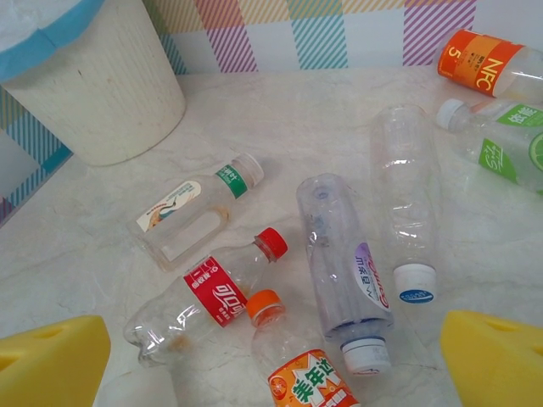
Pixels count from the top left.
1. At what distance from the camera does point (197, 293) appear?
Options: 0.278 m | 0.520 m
0.278 m
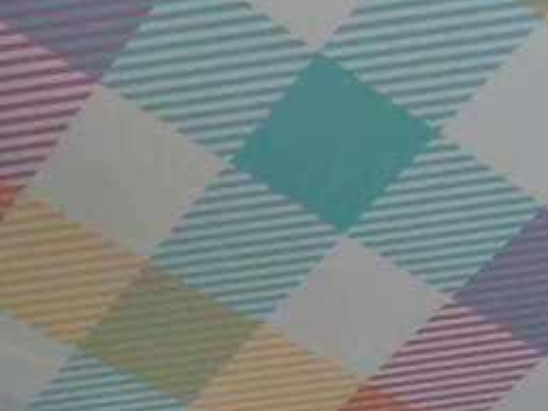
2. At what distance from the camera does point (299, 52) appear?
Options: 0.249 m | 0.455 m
0.455 m
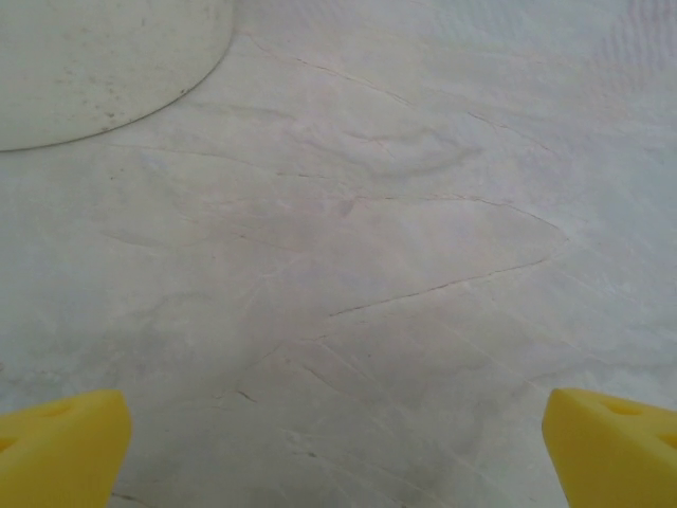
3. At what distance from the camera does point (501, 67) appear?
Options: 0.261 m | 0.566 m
0.261 m
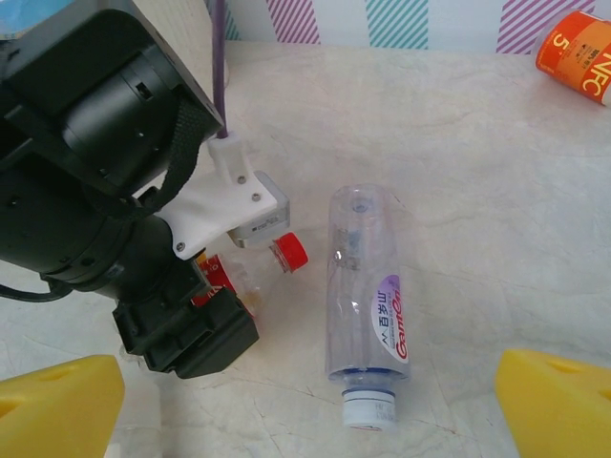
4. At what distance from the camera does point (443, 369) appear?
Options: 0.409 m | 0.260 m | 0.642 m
0.260 m
